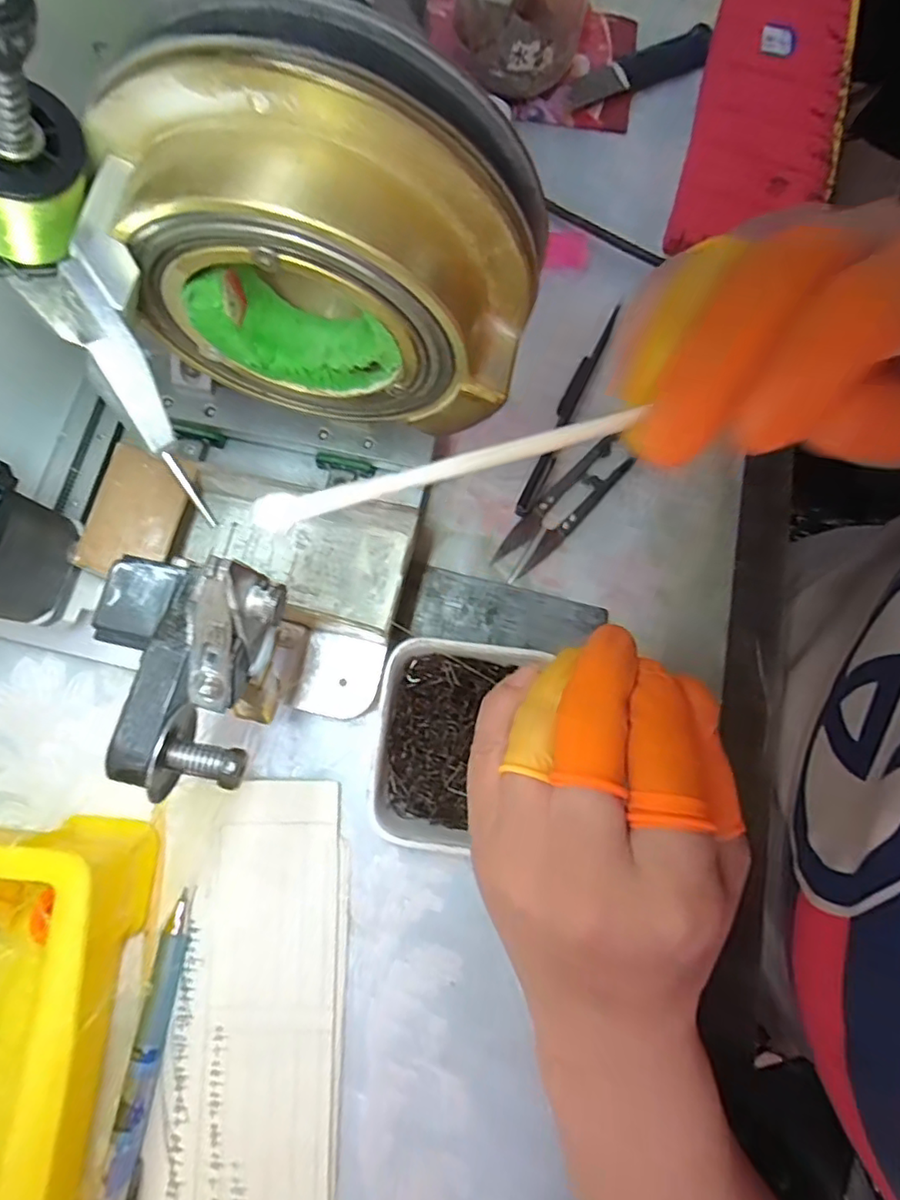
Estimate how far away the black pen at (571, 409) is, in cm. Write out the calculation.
Edge pixels: (614, 307), (522, 517)
Real span parallel to the image plane ≈ 11.7 cm
Apparent span = √((614 - 522)² + (517 - 307)²) = 229 px
Focal length ≈ 620 px
Distance from the camera = focal length × real span / apparent span = 620 × 11.7 / 229 = 31.7 cm
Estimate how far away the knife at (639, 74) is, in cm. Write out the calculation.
Edge pixels: (566, 103), (710, 41)
Real span parallel to the image plane ≈ 9.7 cm
Apparent span = √((710 - 566)² + (103 - 41)²) = 157 px
Distance from the camera = focal length × real span / apparent span = 620 × 9.7 / 157 = 38.3 cm
